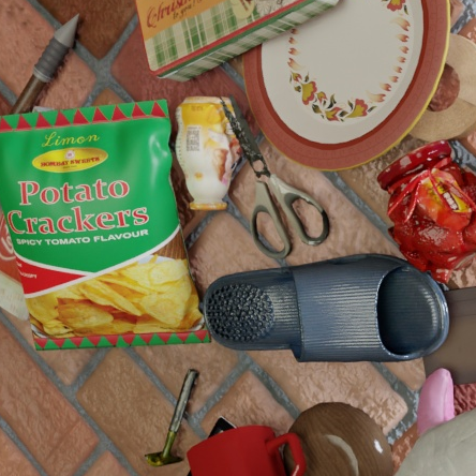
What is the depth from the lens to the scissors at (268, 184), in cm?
93.1
